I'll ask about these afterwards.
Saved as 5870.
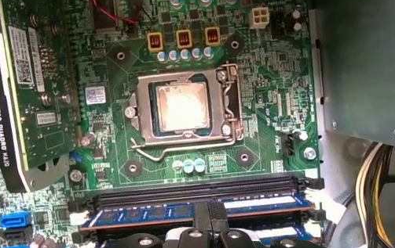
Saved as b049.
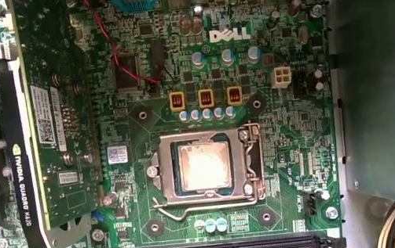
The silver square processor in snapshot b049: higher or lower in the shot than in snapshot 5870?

Lower

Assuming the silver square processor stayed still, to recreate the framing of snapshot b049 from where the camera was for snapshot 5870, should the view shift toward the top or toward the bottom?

Toward the top

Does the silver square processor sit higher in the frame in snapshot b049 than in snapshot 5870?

No

